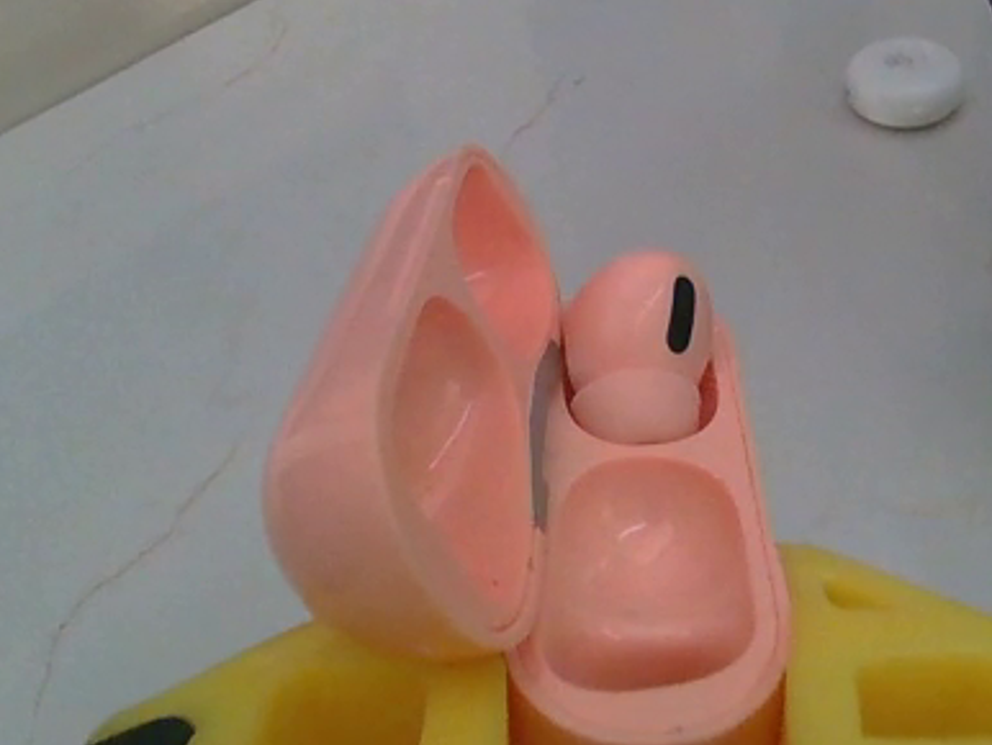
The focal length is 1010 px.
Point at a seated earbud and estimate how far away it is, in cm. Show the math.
Position in the image: (641, 322)
Opposite edges: (564, 348), (710, 348)
Span in the image = 710 - 564 = 146 px
Actual span ≈ 1.4 cm
Depth = focal length × actual span / span in the image = 1010 × 1.4 / 146 = 9.7 cm
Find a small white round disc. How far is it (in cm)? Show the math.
Position in the image: (903, 78)
Opposite edges: (846, 83), (962, 83)
Span in the image = 962 - 846 = 116 px
Actual span ≈ 4.7 cm
Depth = focal length × actual span / span in the image = 1010 × 4.7 / 116 = 40.9 cm
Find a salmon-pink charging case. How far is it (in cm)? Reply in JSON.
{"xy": [636, 610], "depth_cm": 7.4}
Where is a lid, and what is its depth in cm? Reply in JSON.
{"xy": [402, 502], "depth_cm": 6.2}
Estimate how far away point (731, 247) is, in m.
0.384
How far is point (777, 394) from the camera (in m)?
0.330
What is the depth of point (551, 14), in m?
0.532
